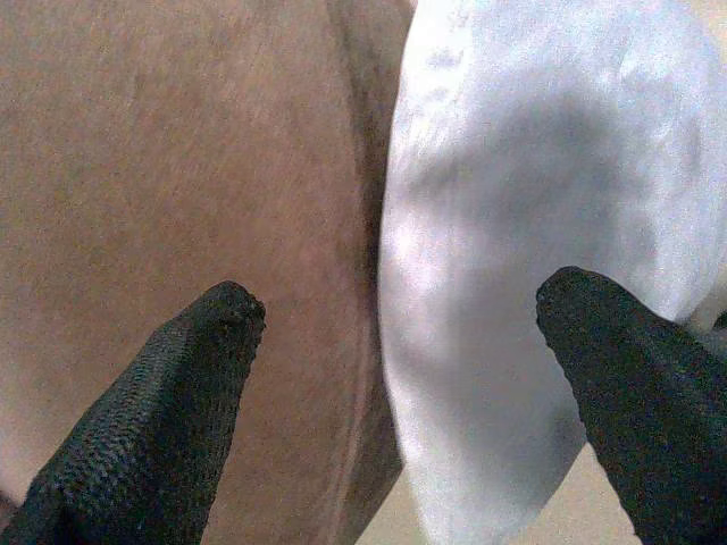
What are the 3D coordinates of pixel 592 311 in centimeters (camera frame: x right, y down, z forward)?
(4.2, 0.7, 8.5)

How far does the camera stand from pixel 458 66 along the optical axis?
0.504 ft

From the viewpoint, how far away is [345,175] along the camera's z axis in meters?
0.215

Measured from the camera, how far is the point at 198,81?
201mm

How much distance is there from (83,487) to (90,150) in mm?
203

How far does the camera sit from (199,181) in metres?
0.203

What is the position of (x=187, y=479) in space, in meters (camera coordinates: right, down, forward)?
(-0.025, 0.030, 0.067)

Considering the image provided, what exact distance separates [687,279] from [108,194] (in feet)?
0.854

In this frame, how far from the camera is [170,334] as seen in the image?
78 millimetres

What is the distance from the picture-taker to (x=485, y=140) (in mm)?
153

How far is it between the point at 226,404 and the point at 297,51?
0.181m

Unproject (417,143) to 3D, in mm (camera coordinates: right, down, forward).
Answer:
(19, -46, 164)

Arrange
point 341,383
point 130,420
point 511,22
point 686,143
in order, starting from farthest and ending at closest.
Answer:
point 341,383, point 686,143, point 511,22, point 130,420

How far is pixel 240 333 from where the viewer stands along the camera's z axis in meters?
0.093

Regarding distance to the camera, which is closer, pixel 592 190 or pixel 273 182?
pixel 592 190

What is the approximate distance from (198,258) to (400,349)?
0.099 metres

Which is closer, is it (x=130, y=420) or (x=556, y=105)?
(x=130, y=420)

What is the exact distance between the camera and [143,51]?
20.4 centimetres

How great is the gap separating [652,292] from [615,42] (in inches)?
3.71

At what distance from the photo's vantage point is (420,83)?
16.0 centimetres

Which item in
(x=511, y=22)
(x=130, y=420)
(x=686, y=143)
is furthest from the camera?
(x=686, y=143)

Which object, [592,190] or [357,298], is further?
[357,298]
